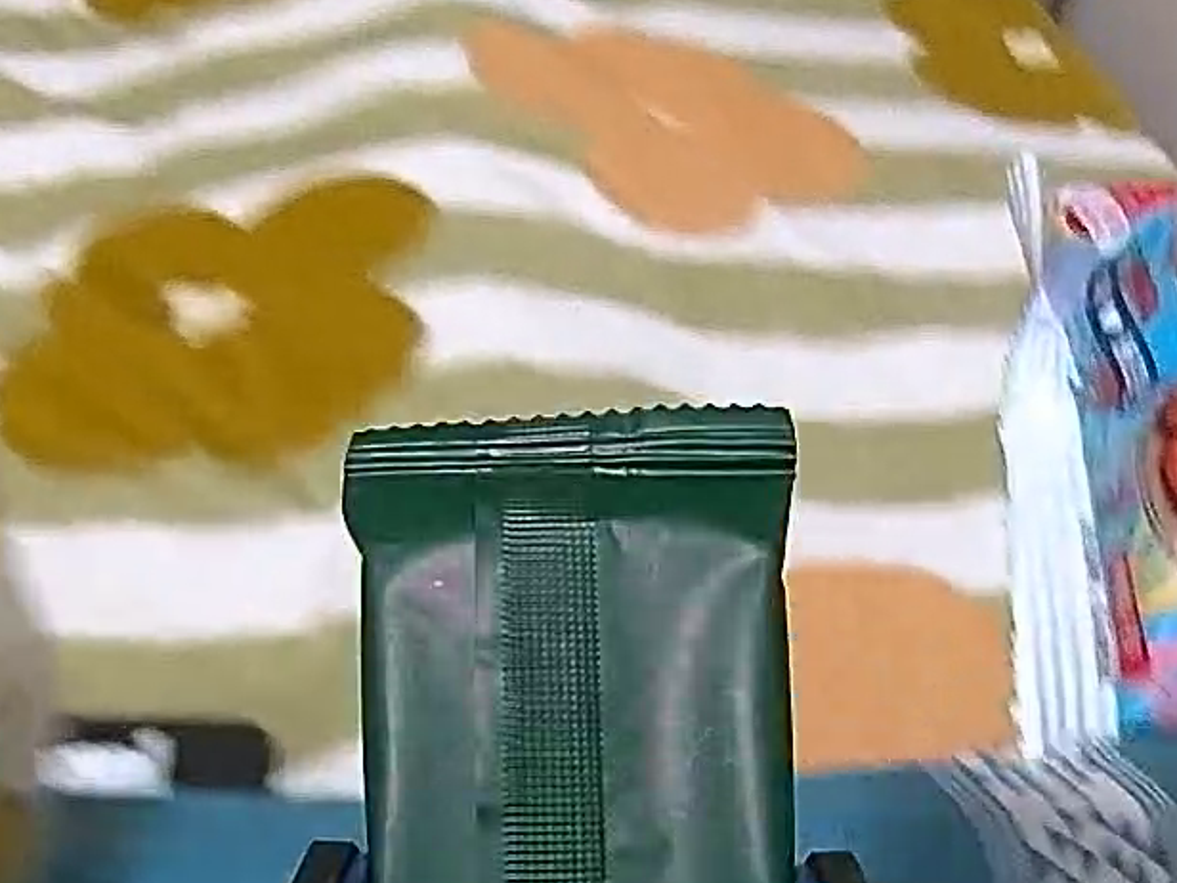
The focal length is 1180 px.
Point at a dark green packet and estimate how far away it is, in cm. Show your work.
Pixel: (579, 753)
Opposite edges: (369, 836), (791, 833)
Size in the image = √((791 - 369)² + (836 - 833)²) = 422 px
True size ≈ 4.2 cm
Depth = focal length · true size / size in the image = 1180 · 4.2 / 422 = 11.7 cm
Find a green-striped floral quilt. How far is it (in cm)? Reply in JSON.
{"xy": [207, 211], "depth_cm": 71.6}
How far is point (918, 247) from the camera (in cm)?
77.5
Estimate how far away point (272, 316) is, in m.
0.642
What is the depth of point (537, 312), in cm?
64.4
